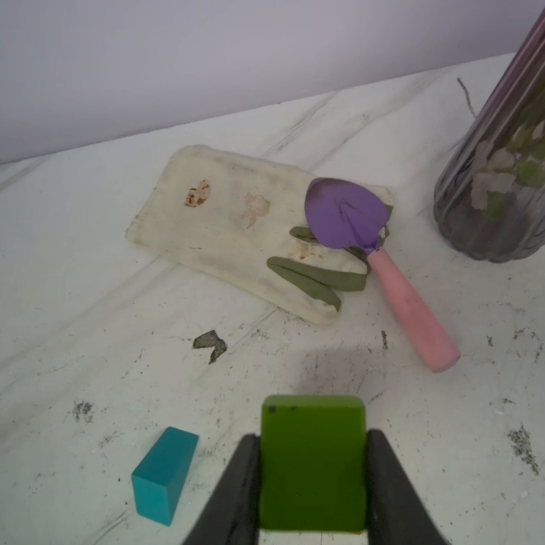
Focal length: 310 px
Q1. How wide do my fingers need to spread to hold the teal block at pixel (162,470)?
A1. Just about 0.035 m.

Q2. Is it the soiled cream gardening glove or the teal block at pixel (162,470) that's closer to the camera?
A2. That would be the teal block.

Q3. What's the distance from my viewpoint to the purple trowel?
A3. About 0.288 m.

